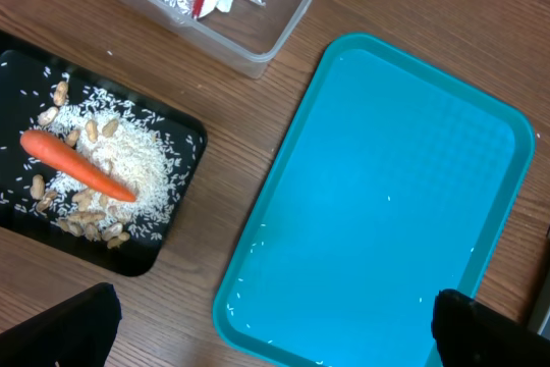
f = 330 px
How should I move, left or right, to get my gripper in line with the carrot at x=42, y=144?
left
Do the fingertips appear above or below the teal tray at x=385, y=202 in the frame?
below
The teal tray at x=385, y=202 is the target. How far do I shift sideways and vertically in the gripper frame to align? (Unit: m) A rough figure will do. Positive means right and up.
0.14, -0.13
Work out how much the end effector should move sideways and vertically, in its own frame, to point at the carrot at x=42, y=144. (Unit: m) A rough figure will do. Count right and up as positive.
-0.25, -0.04
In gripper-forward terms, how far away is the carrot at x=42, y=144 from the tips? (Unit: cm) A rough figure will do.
26
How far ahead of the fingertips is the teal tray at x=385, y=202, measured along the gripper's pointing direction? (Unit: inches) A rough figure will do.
12
